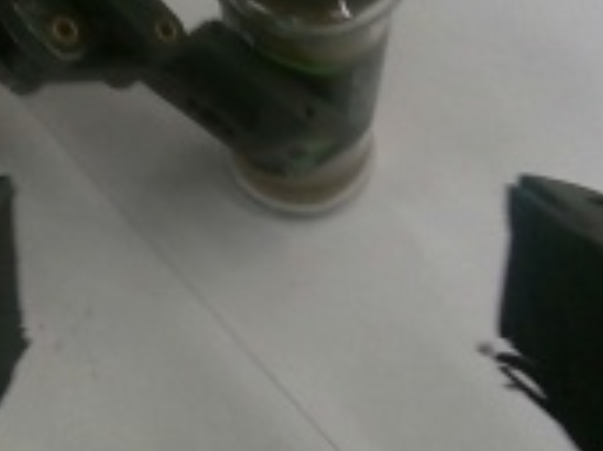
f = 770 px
(1) From the viewpoint of this shot, is the surface at (322, 343) under 27cm away?
1. No 2. Yes
Solution: 2.
(2) How far is the surface at (407, 311) from me, looking through this camera?
1. 20.2cm 2. 32.1cm
Solution: 1.
(3) what depth is the surface at (266, 283) at
1. 20.4cm 2. 30.5cm
Solution: 1.
(4) Which one is closer to the lens, the surface at (491, 308) or the surface at (329, 40), in this image?
1. the surface at (329, 40) 2. the surface at (491, 308)
Solution: 1.
(5) Measure the straight-line distance from the surface at (407, 311) to the surface at (266, 283).
1. 6.7cm 2. 3.6cm
Solution: 2.
